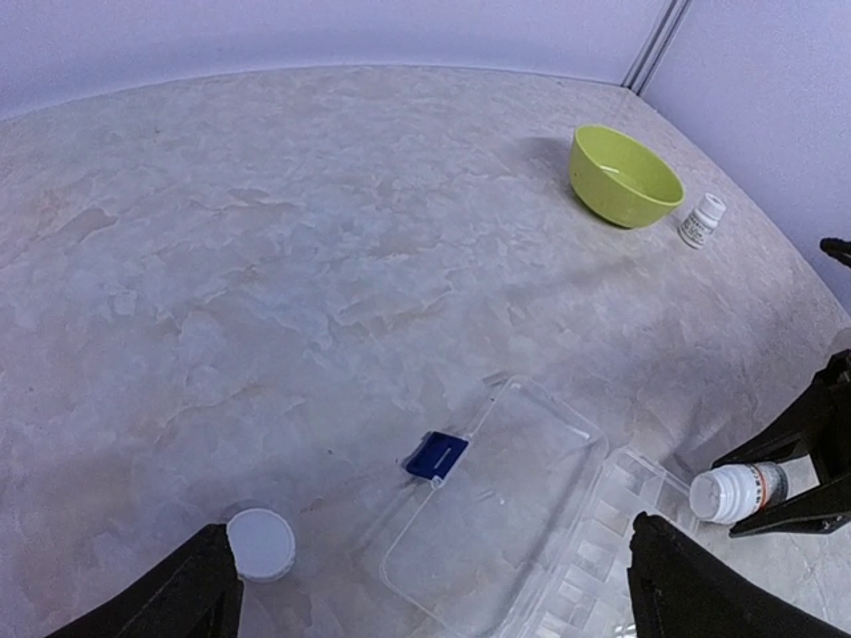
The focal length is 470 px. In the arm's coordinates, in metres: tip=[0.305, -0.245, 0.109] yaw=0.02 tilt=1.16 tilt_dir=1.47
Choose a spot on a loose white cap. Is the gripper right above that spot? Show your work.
Loose white cap: pixel (261, 542)
Spot straight below the gripper: (368, 595)
Gap right in the picture ≈ -0.045 m
Gap up in the picture ≈ 0.016 m
Picture right, in the arm's axes = (cos(yaw), sin(yaw)) = (cos(0.02), sin(0.02)) = (1.000, 0.020)
Picture up, in the arm's axes = (-sin(yaw), cos(yaw)) = (-0.020, 1.000)
Move = gap right × picture right + gap up × picture up = -0.045 × (1.000, 0.020) + 0.016 × (-0.020, 1.000) = (-0.045, 0.015) m
Goal = tip + move = (0.305, -0.245) + (-0.045, 0.015) = (0.260, -0.230) m
Distance to move = √((-0.045)² + 0.015²) = 0.047 m
Lined up (within 0.02 m)? 0.047 ≥ 0.02, so no
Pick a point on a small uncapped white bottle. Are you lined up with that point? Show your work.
Small uncapped white bottle: pixel (738, 492)
Spot straight below the gripper: (368, 595)
Gap right in the picture ≈ 0.176 m
Gap up in the picture ≈ 0.030 m
Picture right, in the arm's axes = (cos(yaw), sin(yaw)) = (cos(0.02), sin(0.02)) = (1.000, 0.020)
Picture up, in the arm's axes = (-sin(yaw), cos(yaw)) = (-0.020, 1.000)
Move = gap right × picture right + gap up × picture up = 0.176 × (1.000, 0.020) + 0.030 × (-0.020, 1.000) = (0.175, 0.034) m
Goal = tip + move = (0.305, -0.245) + (0.175, 0.034) = (0.480, -0.211) m
Distance to move = √(0.175² + 0.034²) = 0.178 m
Lined up (within 0.02 m)? 0.178 ≥ 0.02, so no
